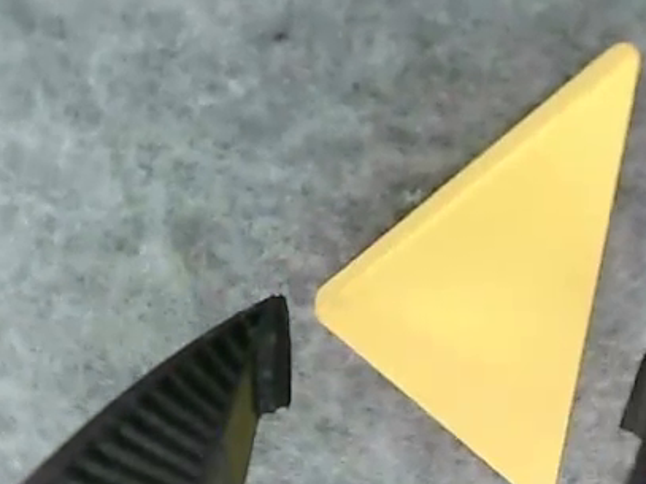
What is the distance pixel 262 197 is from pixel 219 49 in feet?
0.090

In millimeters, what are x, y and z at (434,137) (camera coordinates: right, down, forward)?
(19, -18, 123)

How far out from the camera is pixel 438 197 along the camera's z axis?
12.5 centimetres

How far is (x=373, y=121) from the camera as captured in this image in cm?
12.2

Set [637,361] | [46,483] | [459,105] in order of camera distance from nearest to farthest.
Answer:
[46,483] < [459,105] < [637,361]

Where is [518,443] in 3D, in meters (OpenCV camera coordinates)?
(0.039, 0.040, 0.144)

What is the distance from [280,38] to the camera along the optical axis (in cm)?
11.6

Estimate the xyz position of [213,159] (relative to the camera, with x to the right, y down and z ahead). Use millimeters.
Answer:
(-19, -15, 127)

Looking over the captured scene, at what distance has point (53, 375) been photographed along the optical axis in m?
0.151

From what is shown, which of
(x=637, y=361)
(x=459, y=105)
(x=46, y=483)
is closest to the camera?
(x=46, y=483)

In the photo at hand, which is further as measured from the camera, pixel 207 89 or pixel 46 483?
pixel 207 89

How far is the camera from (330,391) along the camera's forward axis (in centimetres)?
15.0

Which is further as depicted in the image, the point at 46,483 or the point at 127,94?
the point at 127,94

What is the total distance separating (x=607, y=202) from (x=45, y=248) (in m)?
0.102

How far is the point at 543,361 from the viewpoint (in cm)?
13.5

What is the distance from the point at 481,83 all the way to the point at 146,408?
73 mm

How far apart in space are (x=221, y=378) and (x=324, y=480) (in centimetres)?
6.5

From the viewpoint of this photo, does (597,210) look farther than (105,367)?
No

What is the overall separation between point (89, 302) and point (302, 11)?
0.070m

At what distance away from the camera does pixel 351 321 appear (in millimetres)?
131

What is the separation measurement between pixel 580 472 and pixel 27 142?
0.429 feet

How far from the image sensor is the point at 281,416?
0.503ft

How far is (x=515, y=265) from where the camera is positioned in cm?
12.6
